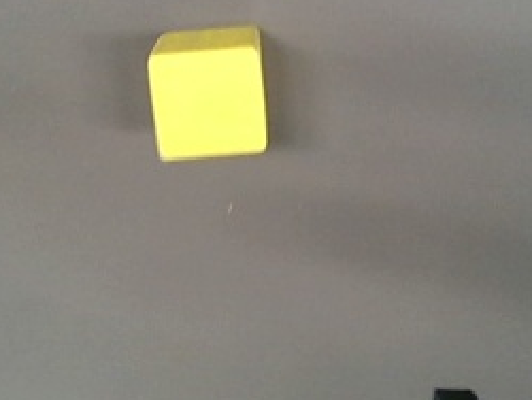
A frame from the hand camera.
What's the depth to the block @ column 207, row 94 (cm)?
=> Maybe 36.9 centimeters.
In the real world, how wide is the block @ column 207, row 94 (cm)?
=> 5.3 centimeters, roughly.
